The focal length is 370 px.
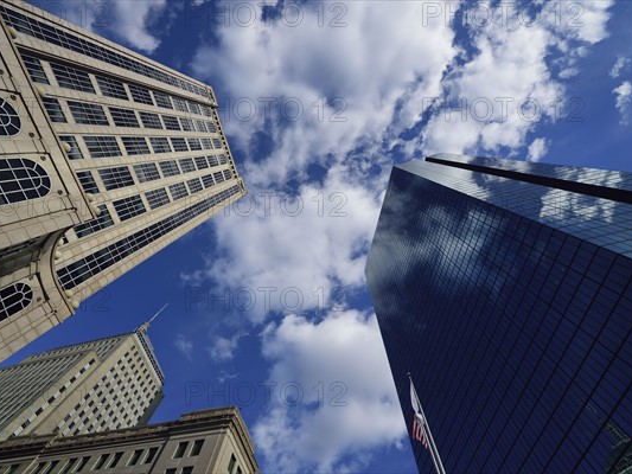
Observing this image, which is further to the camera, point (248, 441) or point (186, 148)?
point (186, 148)

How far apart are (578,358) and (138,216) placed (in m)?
61.2

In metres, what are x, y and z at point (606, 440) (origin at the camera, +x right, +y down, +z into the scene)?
(30.78, 21.60, 40.76)

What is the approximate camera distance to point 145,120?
216 feet

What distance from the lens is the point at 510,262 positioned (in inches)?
2389

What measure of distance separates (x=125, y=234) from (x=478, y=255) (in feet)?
202

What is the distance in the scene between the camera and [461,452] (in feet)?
239

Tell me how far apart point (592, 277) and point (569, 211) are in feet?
46.3

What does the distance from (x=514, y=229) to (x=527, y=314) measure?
44.0 ft

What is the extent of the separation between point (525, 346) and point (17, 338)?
60520 millimetres

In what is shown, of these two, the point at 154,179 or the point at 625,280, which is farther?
the point at 154,179

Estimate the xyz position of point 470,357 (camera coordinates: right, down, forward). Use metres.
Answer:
(29.63, 23.23, 72.99)

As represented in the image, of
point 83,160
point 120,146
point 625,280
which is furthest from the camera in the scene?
point 120,146

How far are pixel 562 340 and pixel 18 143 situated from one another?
195 feet

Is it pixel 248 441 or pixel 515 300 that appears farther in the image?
pixel 515 300

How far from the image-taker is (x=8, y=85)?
25.2 meters

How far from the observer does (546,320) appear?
51234mm

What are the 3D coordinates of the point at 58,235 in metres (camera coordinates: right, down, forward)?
(-19.86, -0.14, 27.81)

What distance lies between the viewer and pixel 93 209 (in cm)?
2966

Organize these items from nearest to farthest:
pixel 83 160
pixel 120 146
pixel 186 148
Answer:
1. pixel 83 160
2. pixel 120 146
3. pixel 186 148

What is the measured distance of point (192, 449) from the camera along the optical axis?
3674cm

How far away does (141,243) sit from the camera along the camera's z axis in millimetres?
55473

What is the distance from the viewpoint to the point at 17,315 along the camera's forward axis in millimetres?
25545
